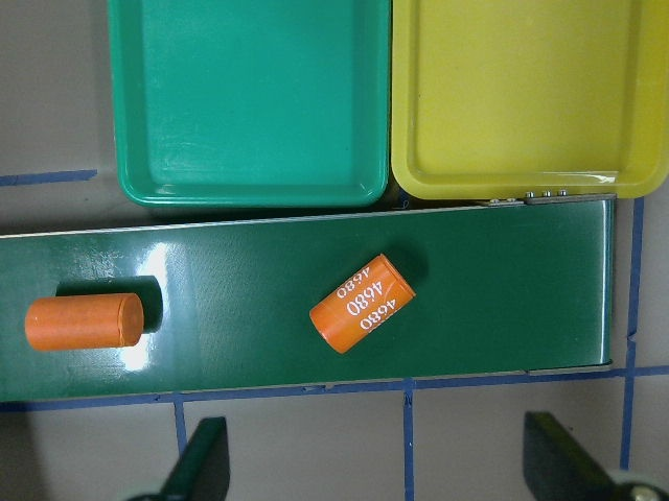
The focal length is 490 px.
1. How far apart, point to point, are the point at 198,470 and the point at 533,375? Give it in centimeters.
approx. 46.8 centimeters
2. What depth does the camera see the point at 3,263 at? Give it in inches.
approx. 16.6 inches
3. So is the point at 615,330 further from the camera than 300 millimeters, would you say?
yep
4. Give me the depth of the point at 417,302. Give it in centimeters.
approx. 42.9 centimeters
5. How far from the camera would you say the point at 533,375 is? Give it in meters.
approx. 0.511 meters
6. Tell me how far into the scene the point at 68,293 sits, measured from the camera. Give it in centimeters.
approx. 42.9 centimeters
